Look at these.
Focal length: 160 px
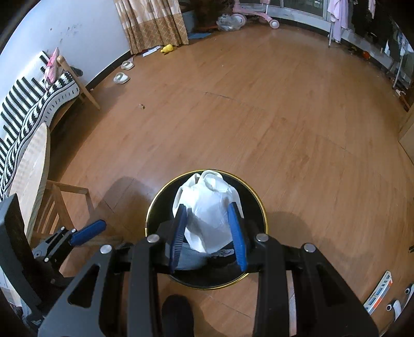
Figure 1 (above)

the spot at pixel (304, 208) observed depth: 19.0 in
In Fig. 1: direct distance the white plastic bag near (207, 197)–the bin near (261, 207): 7.5 in
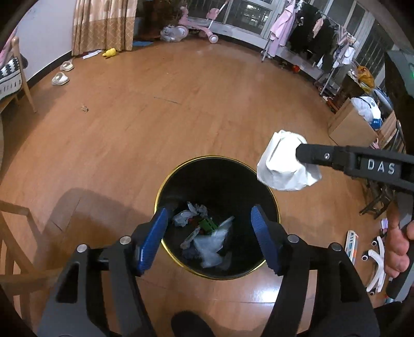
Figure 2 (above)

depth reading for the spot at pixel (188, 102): 32.4 in
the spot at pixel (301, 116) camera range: 44.6 in
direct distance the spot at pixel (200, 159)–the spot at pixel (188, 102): 24.4 in
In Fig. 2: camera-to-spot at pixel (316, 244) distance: 21.4 in
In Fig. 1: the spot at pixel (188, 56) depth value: 43.8 in
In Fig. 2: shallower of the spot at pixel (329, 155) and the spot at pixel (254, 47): the spot at pixel (329, 155)
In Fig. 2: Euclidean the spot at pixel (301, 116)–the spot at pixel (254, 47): 74.4 in
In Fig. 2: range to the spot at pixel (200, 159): 12.5 in
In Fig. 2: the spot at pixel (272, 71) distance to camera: 64.2 in
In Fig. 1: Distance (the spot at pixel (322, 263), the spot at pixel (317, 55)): 67.8 in
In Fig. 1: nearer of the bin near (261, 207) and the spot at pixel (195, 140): the bin near (261, 207)
